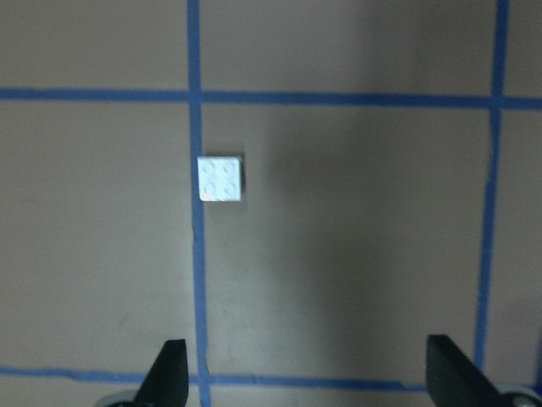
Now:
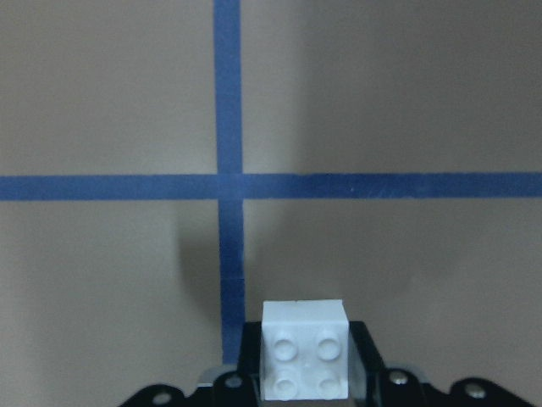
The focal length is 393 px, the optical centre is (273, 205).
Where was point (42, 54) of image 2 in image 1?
[110, 35]
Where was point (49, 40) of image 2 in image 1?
[114, 28]
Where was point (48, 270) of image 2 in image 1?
[106, 143]
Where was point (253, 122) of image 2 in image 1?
[209, 70]
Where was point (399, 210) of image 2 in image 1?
[280, 116]
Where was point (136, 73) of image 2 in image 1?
[154, 45]
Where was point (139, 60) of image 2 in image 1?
[156, 39]
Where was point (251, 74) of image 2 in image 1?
[209, 46]
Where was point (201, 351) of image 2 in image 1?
[182, 189]
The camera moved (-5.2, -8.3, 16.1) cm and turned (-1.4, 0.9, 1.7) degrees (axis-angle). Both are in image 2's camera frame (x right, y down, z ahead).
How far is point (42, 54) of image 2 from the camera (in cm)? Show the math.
Match in image 1: (110, 35)
Lens distortion: small
Without the rotation = (110, 35) rotated by (1.4, -0.9, -1.7) degrees = (96, 27)
Disparity in x = 96 − 42 = 54 px
Pixels from centre = 96 − 273 = -177 px
Depth = (focal length × move right − pixels from centre × move ahead) / disparity = (393 × (-5.2) − (-177) × 16.1) / 54 = (-2043.6 − (-2849.7)) / 54 = 806.1 / 54 = 14.9 cm
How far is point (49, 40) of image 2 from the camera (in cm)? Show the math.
Match in image 1: (114, 28)
Lens distortion: small
Without the rotation = (114, 28) rotated by (1.4, -0.9, -1.7) degrees = (99, 20)
Disparity in x = 99 − 49 = 50 px
Pixels from centre = 99 − 273 = -174 px
Depth = (focal length × move right − pixels from centre × move ahead) / disparity = (393 × (-5.2) − (-174) × 16.1) / 50 = (-2043.6 − (-2801.4)) / 50 = 757.8 / 50 = 15.2 cm
